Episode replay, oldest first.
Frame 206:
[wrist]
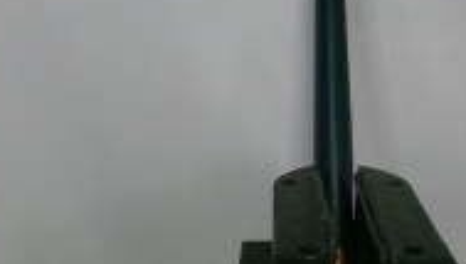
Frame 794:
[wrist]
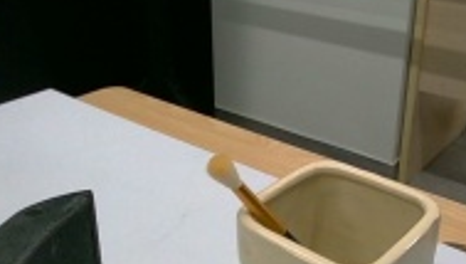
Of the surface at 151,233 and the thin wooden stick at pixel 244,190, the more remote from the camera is the surface at 151,233.
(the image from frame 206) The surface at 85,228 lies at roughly 12.4 centimetres from the camera.
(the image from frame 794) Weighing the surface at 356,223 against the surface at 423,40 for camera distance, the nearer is the surface at 356,223.
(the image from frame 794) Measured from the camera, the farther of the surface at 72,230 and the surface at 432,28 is the surface at 432,28.
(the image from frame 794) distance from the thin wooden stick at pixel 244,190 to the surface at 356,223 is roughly 8.7 centimetres
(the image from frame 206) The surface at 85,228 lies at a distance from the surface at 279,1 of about 7.0 centimetres.
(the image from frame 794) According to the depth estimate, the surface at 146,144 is 57.2 centimetres from the camera.
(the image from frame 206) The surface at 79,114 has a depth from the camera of 13.0 centimetres.
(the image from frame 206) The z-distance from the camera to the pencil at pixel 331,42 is 10.9 centimetres.
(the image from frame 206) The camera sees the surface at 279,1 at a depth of 13.2 centimetres.
